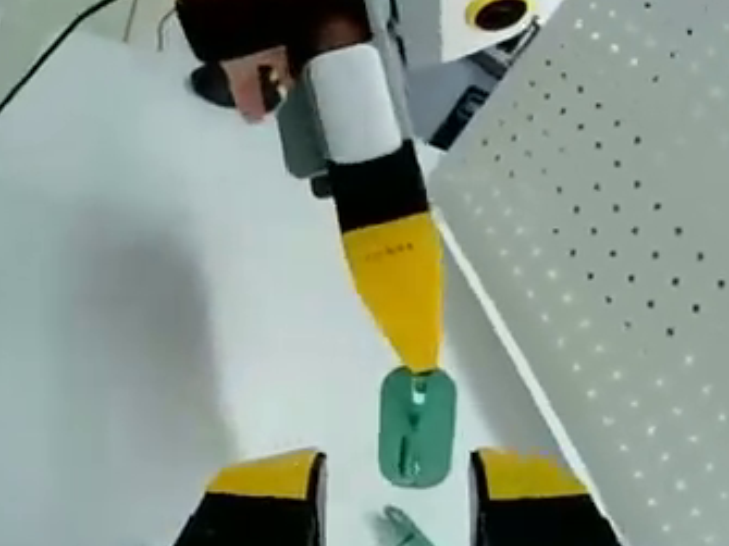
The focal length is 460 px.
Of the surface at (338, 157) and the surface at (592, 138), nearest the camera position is the surface at (338, 157).
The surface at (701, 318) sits 0.254 metres from the camera.
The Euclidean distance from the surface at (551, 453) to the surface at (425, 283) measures 0.269 metres.
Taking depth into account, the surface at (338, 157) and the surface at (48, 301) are 0.178 metres apart.
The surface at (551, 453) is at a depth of 0.320 metres.
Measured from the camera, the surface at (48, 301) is 0.196 metres away.
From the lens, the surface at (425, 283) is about 0.129 metres away.
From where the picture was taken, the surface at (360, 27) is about 0.123 metres away.
